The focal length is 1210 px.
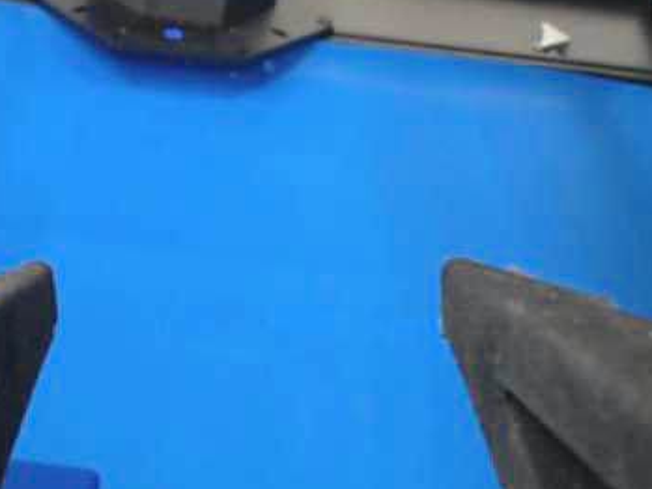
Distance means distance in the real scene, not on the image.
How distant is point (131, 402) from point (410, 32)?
0.394 meters

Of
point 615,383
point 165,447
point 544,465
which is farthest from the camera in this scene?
point 165,447

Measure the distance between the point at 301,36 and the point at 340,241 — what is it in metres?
0.181

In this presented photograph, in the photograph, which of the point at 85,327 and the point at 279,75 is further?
the point at 279,75

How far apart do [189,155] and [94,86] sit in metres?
0.084

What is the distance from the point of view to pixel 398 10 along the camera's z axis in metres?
0.847

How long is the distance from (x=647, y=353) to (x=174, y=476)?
1.342 feet

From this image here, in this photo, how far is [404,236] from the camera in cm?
65.2

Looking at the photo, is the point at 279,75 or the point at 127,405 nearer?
the point at 127,405

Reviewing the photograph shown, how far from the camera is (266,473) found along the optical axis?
19.94 inches

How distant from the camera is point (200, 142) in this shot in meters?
0.688

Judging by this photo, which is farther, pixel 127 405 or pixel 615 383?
pixel 127 405

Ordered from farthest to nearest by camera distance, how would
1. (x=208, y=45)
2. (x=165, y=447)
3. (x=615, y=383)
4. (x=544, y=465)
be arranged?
(x=208, y=45), (x=165, y=447), (x=544, y=465), (x=615, y=383)

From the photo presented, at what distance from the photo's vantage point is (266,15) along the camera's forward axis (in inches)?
30.46

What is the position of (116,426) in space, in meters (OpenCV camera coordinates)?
(-0.088, 0.077, 0.508)

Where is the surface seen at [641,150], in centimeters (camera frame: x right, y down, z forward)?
(19.3, -5.8, 75.3)

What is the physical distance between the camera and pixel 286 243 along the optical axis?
24.77 inches

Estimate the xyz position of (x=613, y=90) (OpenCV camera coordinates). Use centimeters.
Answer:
(18.8, -10.1, 80.3)

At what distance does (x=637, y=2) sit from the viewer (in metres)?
0.932

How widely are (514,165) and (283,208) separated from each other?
15.1cm

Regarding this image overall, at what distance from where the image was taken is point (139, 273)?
1.933 ft

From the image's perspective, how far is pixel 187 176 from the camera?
2.165 feet

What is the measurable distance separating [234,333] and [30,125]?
0.190m
